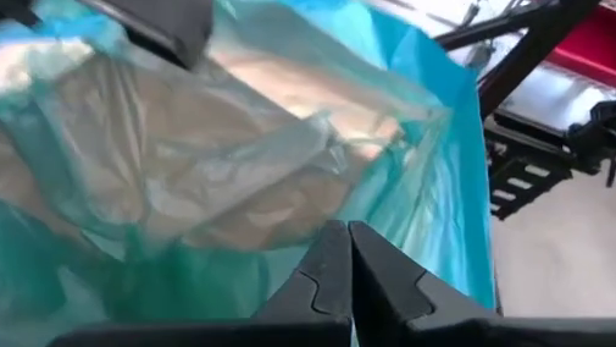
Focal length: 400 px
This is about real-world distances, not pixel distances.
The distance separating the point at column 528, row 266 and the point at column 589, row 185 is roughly 0.8 m.
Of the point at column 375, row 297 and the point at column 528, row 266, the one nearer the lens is the point at column 375, row 297.
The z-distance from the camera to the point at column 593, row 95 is 2.2 m.
